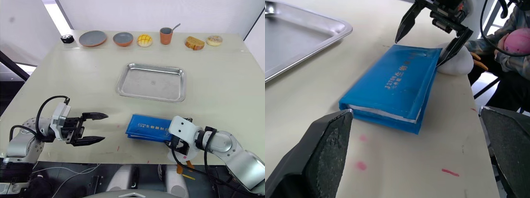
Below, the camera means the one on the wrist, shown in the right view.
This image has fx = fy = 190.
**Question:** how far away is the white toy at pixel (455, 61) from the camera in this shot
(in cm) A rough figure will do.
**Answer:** 29 cm

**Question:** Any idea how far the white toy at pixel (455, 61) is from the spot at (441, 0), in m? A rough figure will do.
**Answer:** 0.09 m

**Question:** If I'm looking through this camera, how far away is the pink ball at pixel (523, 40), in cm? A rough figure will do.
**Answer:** 87 cm

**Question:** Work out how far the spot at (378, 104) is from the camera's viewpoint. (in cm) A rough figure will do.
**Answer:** 19 cm

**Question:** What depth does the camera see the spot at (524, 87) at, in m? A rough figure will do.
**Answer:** 0.85 m

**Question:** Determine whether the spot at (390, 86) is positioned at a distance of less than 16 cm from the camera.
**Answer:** no

